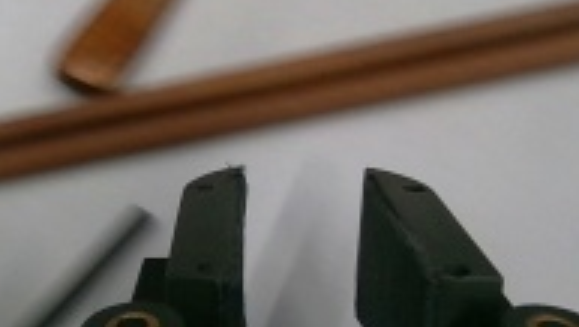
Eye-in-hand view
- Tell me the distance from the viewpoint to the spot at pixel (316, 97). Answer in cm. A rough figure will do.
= 15
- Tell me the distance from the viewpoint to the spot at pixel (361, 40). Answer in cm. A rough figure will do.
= 17
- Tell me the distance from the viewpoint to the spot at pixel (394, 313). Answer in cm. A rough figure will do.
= 8
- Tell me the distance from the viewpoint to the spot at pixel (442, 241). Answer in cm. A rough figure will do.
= 8
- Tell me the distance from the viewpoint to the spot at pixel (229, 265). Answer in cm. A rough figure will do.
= 8
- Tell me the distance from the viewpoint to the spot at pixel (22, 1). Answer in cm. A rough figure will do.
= 16
